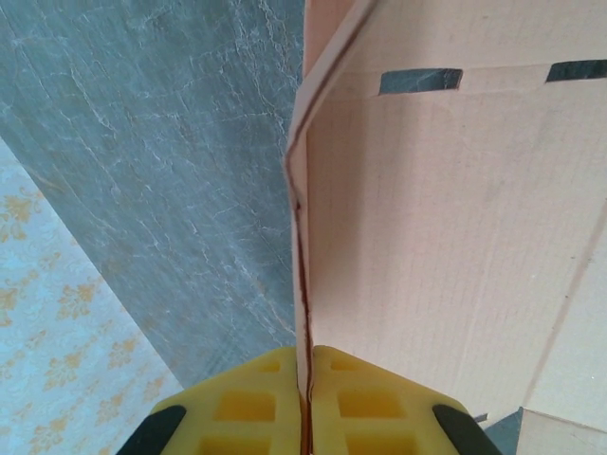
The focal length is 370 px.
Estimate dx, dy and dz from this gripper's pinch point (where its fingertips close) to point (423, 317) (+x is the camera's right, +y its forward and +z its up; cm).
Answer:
(4.4, 4.8, 0.0)

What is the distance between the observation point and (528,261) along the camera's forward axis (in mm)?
126

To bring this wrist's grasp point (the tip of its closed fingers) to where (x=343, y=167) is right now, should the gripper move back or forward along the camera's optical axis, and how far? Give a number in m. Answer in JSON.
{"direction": "forward", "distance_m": 0.024}

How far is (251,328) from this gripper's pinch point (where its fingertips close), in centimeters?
27.7

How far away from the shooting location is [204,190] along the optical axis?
23.8cm

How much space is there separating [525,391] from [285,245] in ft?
0.483

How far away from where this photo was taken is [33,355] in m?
0.421

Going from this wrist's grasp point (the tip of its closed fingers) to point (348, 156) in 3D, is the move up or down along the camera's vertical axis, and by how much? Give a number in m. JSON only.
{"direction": "up", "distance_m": 0.056}

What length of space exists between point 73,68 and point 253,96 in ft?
0.408

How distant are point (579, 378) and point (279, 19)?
0.186 meters

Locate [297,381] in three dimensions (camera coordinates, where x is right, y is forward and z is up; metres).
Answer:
(-0.002, 0.072, -0.030)

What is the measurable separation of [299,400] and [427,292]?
0.083 metres

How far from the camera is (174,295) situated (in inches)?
15.36

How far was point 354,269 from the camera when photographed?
135 millimetres

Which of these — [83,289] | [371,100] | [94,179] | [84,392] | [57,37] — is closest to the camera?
[371,100]

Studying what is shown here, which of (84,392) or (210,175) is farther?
(84,392)

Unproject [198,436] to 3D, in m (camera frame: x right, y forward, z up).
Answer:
(-0.016, 0.056, -0.032)

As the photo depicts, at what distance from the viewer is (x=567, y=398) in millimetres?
156

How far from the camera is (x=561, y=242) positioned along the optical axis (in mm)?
121

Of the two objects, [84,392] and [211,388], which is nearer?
[211,388]

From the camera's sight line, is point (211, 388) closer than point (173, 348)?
Yes

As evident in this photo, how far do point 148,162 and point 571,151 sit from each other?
230 mm

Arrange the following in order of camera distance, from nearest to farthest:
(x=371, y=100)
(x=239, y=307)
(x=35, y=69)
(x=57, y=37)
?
(x=371, y=100) < (x=57, y=37) < (x=35, y=69) < (x=239, y=307)

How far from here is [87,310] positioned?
0.469 metres

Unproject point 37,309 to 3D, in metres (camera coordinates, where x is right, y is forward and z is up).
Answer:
(-0.300, 0.407, -0.095)

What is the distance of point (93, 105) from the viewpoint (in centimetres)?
23.0

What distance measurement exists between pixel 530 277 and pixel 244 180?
0.489 feet
